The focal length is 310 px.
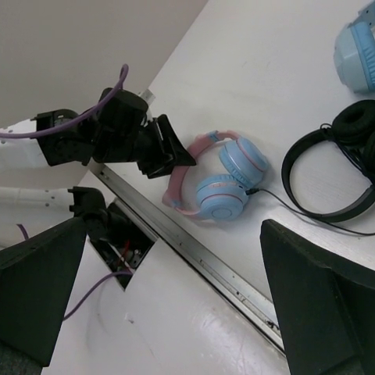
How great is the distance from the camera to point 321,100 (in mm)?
521

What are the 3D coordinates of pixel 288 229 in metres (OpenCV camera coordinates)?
(0.041, 0.017, 0.125)

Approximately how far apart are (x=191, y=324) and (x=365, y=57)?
1.499 ft

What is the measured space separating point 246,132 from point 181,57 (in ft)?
1.271

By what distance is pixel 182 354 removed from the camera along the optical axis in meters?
0.474

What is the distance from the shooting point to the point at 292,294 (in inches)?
4.19

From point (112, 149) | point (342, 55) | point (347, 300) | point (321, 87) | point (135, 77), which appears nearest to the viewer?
point (347, 300)

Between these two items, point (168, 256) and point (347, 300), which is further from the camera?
point (168, 256)

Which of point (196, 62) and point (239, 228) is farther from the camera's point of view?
point (196, 62)

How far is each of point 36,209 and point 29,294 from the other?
479mm

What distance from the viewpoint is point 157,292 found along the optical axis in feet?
1.819

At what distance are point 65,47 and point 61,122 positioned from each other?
0.389 metres

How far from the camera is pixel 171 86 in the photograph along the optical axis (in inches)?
32.35

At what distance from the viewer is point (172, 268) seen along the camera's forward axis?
557 millimetres

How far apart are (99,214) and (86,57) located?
0.429 m

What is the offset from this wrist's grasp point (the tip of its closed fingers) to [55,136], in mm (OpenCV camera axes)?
(-182, -92, 289)

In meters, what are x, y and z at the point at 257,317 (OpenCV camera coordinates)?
(0.099, 0.184, 0.437)

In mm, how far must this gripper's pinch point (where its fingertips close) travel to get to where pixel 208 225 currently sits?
413

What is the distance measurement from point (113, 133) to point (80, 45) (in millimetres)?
408

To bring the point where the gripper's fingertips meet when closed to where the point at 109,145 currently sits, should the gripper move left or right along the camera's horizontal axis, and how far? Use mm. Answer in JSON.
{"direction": "left", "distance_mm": 116}

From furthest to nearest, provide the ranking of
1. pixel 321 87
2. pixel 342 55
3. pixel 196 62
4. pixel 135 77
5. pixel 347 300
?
pixel 135 77, pixel 196 62, pixel 321 87, pixel 342 55, pixel 347 300

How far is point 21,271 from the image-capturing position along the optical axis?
0.091 meters

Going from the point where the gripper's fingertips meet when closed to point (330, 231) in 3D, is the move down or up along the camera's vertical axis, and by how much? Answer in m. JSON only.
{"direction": "down", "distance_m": 0.043}

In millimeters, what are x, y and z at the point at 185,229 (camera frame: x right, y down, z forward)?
(-4, 79, 585)

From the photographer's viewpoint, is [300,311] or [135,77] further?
[135,77]

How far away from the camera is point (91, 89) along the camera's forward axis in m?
0.796

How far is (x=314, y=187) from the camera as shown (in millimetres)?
461
